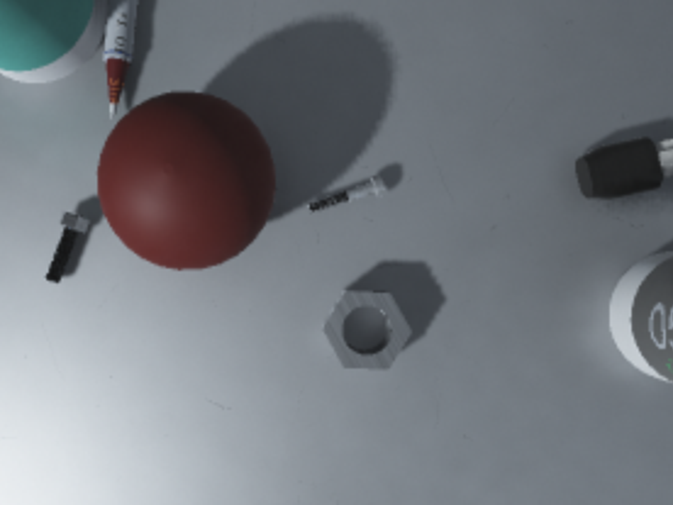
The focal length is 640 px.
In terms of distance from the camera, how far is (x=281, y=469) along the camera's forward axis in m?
0.23

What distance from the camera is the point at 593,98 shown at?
236 millimetres

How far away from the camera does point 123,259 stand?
0.23 meters

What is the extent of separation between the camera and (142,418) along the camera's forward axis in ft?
0.74

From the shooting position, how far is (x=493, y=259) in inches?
9.18

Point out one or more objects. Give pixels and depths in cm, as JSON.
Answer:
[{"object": "plug", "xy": [637, 164], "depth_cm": 22.3}, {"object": "bolt", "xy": [352, 193], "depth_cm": 22.5}, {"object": "nut", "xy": [391, 342], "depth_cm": 21.7}, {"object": "ball", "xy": [186, 181], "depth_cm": 17.3}]
